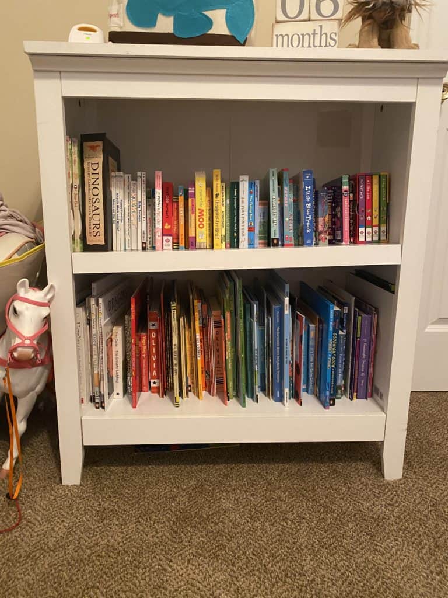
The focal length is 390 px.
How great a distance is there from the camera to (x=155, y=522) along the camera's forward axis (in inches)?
32.5

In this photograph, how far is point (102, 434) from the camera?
0.94 metres

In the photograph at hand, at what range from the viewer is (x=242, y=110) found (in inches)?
46.9

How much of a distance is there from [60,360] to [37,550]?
371mm

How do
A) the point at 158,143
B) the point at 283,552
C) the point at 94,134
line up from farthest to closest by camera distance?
the point at 158,143, the point at 94,134, the point at 283,552

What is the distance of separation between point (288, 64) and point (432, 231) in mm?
882

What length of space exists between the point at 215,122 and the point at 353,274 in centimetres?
63

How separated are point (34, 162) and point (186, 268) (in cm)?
75

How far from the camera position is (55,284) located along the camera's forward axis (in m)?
0.87

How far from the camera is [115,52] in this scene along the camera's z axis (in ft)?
2.51

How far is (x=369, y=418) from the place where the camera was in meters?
0.97

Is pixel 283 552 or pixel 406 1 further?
pixel 406 1

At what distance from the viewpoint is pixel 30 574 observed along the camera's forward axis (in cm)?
71

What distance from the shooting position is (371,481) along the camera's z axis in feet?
3.17

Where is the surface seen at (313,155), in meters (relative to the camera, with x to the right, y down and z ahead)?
(0.28, -0.45, 1.23)

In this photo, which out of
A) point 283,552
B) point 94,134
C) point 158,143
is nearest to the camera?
point 283,552

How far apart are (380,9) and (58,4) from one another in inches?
36.5

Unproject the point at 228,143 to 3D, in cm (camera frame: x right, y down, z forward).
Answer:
(1, -48, 121)

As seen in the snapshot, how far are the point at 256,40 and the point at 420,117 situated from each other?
2.09 feet

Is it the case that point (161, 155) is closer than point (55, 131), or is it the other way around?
point (55, 131)

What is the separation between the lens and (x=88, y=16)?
1.19 metres

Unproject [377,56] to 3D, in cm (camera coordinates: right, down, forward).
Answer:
(31, -49, 80)

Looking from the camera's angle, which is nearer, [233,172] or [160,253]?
[160,253]
